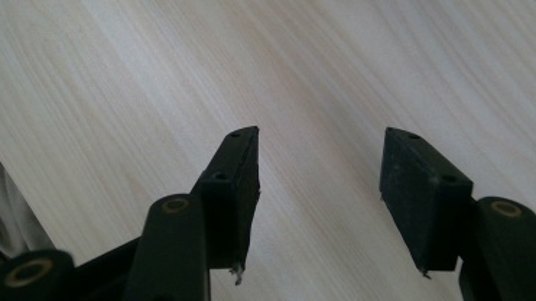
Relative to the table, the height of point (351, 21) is 0.0 centimetres.
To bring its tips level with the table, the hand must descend 7.2 centimetres.
